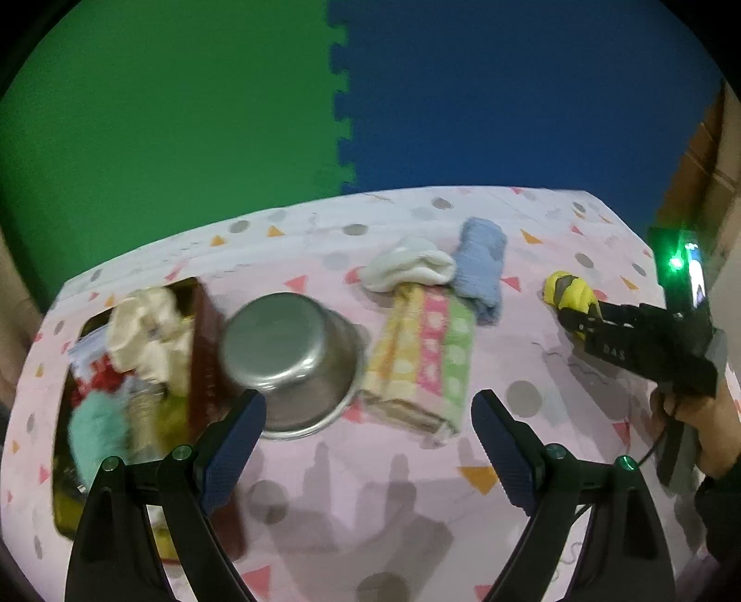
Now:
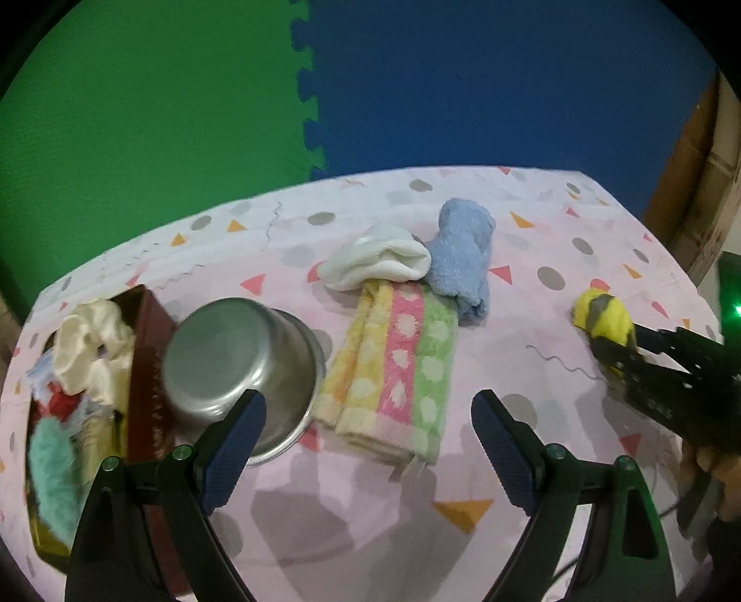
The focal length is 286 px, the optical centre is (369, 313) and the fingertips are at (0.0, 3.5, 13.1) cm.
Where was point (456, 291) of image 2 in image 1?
[475, 294]
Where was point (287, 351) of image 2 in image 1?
[335, 339]
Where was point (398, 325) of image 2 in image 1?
[428, 320]
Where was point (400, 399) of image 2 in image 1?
[433, 376]
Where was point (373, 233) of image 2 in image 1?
[405, 244]
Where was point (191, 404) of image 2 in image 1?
[250, 381]
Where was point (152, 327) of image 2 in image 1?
[206, 315]
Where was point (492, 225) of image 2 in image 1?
[504, 241]
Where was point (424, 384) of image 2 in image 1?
[450, 366]
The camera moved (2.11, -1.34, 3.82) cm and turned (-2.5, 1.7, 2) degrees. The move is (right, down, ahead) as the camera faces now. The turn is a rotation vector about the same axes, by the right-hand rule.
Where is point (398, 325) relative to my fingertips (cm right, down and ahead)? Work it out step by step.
Match in image 1: (428, 320)
Lens distortion: too large to triangulate
Depth ≈ 17.9 cm
Right of the camera = (x - centre x) × depth / focal length = (398 - 369) × 17.9 / 286 = 1.8 cm
Down from the camera = (y - centre y) × depth / focal length = (325 - 313) × 17.9 / 286 = 0.8 cm
From the fingertips = (right, down, depth) - fingertips = (1.8, 0.8, 17.9) - (0.0, 3.5, 13.1) = (1.8, -2.7, 4.8) cm
Would the fingertips close on that exact spot? no
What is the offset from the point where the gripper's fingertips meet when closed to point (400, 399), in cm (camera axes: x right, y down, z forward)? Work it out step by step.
Match in image 1: (433, 376)
Lens distortion: small
Corrected for the turn = (433, 376) rotated by (2.5, -1.7, -2) degrees = (426, 361)
Shift in y = 361 - 399 = -38 px
Pixels from centre = 361 - 313 = 48 px
Depth = (focal length × move down - pixels from centre × move ahead) / shift = (286 × (-1.34) - 48 × 3.82) / (-38) = (-383.24 - 183.36) / (-38) = -566.6 / (-38) = 14.9 cm
Right of the camera = (x - centre x) × depth / focal length = (400 - 369) × 14.9 / 286 = 1.6 cm
Down from the camera = (y - centre y) × depth / focal length = (399 - 313) × 14.9 / 286 = 4.5 cm
From the fingertips = (right, down, depth) - fingertips = (1.6, 4.5, 14.9) - (0.0, 3.5, 13.1) = (1.6, 1.0, 1.8) cm
Would the fingertips close on that exact spot? maybe
